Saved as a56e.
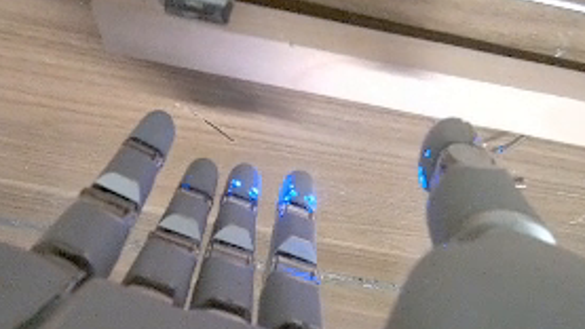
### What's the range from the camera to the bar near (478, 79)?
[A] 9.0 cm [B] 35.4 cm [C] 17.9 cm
[C]

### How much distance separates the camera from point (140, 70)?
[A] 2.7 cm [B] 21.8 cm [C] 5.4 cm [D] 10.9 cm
[B]

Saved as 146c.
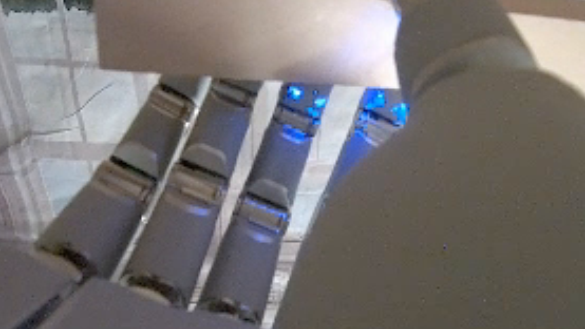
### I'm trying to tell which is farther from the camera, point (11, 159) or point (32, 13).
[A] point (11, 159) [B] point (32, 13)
[A]

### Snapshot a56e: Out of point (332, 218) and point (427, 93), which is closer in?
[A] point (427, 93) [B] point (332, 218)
[A]

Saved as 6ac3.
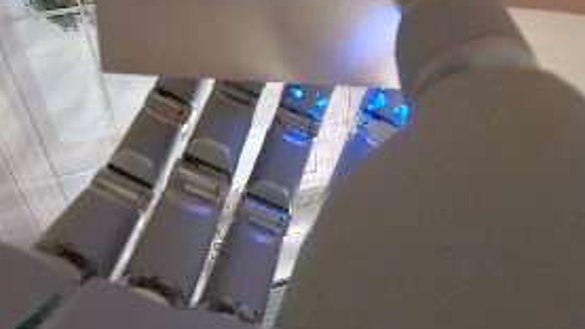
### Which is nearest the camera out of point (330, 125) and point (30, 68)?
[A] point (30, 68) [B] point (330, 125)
[A]

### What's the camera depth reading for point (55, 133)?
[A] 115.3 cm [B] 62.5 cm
[B]

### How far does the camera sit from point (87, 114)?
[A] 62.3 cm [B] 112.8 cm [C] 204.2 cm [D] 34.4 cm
[A]

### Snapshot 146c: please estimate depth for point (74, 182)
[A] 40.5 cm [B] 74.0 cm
[B]

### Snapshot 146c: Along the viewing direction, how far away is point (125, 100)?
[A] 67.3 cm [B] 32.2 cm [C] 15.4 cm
[A]

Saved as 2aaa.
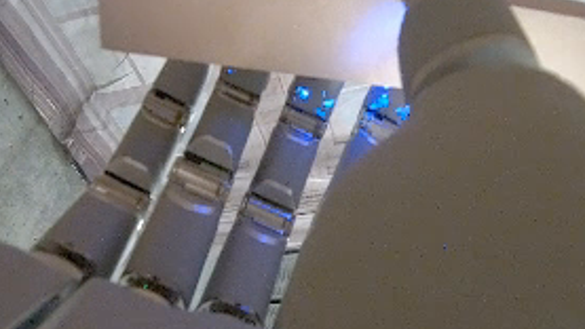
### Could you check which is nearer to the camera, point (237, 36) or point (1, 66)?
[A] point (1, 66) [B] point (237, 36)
[B]

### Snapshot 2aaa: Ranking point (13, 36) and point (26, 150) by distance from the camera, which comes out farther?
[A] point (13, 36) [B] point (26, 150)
[B]

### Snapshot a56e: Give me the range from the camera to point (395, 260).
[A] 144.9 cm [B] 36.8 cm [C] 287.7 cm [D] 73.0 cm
[B]

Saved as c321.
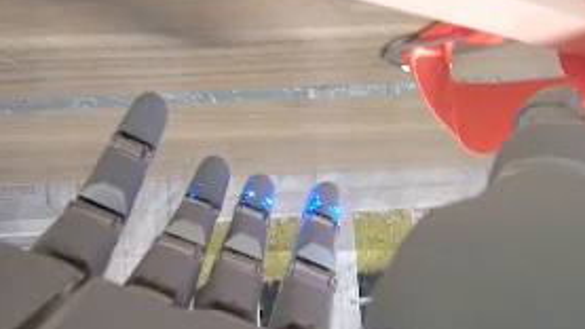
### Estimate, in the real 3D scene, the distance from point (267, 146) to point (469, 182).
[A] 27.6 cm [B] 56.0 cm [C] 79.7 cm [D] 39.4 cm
[A]

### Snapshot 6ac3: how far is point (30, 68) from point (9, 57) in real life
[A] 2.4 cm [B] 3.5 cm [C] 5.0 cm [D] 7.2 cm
[A]

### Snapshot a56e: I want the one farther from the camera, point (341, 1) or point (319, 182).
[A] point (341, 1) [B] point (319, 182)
[B]

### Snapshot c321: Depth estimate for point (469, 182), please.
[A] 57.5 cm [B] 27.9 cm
[A]

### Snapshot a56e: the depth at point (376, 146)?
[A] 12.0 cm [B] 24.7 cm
[B]

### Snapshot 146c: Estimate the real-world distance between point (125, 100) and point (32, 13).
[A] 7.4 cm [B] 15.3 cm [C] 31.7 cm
[B]

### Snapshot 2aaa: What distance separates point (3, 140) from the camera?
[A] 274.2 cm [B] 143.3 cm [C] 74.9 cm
[C]

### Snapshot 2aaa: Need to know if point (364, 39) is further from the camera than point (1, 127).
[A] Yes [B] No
[B]

